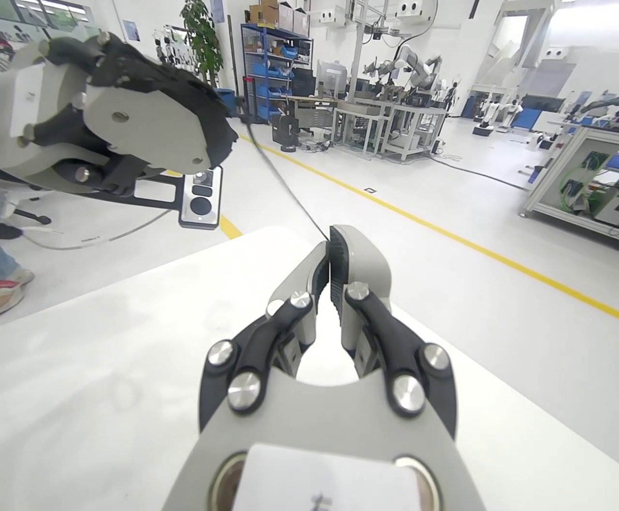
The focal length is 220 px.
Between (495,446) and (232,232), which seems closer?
(495,446)

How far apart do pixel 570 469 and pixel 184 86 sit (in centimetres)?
52.3

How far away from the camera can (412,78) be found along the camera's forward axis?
3146 millimetres

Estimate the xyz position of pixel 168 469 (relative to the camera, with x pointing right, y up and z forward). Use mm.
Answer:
(-164, -236, 220)

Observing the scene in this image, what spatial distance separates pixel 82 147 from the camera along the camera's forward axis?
10.7 cm

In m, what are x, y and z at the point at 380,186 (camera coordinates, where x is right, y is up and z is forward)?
(0.662, 0.659, 2.713)

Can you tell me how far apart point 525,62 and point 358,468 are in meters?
7.261

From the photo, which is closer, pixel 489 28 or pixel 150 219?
pixel 150 219

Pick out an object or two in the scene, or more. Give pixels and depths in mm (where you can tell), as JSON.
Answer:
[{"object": "white label", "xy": [333, 484], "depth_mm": 41}, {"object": "wall poster", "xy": [129, 29], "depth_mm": 4499}, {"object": "white worktop", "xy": [121, 338], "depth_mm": 316}, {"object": "thin black zip tie", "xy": [285, 180]}]

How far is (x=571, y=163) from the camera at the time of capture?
207.9 cm

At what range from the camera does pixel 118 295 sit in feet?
1.221

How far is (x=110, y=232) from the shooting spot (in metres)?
1.441

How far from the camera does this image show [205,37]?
13.078ft

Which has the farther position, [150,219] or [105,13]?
[105,13]

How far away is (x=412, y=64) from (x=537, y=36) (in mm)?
3731

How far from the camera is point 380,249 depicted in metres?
1.676

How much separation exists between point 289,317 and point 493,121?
766.9 cm

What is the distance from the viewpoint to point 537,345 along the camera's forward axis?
1.141 m
